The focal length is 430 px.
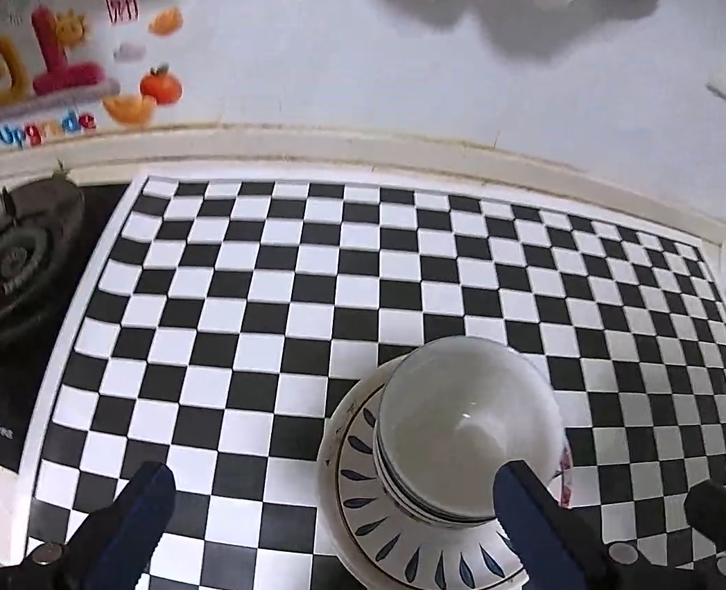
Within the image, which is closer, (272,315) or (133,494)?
(133,494)

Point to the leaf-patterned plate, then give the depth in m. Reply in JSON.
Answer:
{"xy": [399, 553], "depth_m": 0.254}

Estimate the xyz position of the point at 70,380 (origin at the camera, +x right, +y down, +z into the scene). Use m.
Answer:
(-0.278, 0.075, 0.329)

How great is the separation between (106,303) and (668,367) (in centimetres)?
62.7

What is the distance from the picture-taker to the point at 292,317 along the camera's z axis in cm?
39.4

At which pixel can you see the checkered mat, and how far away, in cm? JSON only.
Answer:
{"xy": [261, 304], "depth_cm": 39.9}

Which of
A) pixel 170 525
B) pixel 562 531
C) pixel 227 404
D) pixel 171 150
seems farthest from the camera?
pixel 171 150

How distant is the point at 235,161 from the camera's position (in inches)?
20.85

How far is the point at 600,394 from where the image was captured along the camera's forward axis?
370mm

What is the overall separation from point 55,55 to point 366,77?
16.29 inches

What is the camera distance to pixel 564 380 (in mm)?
376

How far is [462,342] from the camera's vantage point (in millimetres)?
253

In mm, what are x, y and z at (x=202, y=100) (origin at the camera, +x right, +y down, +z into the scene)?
(-198, -255, 478)

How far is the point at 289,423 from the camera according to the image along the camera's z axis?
1.089 ft

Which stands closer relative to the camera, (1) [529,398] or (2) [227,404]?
(1) [529,398]

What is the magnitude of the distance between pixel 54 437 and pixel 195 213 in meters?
0.295

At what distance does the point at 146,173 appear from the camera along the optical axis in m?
0.499

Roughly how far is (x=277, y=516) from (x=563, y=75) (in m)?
0.540

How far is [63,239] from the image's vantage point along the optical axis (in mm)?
391
